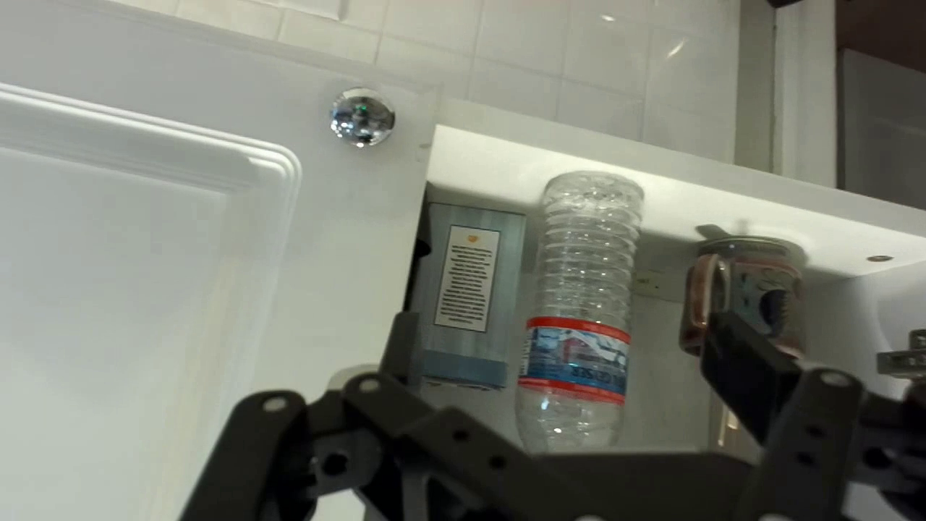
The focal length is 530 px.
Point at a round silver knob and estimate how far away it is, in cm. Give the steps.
Location: (362, 111)
Edges: (334, 103), (390, 131)
Apparent span = √((390 − 334)² + (131 − 103)²) = 63 px
True span ≈ 3.0 cm
Depth = focal length × true span ÷ apparent span = 530 × 3.0 ÷ 63 = 25.2 cm
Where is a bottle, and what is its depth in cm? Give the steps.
Location: (574, 360)
Edges: (534, 308), (630, 320)
Apparent span = √((630 − 534)² + (320 − 308)²) = 97 px
True span ≈ 5.6 cm
Depth = focal length × true span ÷ apparent span = 530 × 5.6 ÷ 97 = 30.6 cm
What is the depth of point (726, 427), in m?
0.297
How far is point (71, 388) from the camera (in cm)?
22.8
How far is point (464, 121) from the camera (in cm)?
29.7
